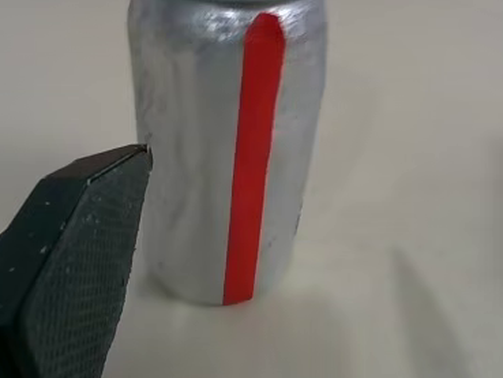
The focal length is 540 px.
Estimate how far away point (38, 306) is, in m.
0.06
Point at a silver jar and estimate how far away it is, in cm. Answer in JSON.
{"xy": [225, 18], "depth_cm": 11.6}
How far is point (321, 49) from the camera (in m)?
0.13
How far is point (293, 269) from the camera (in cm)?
18.9
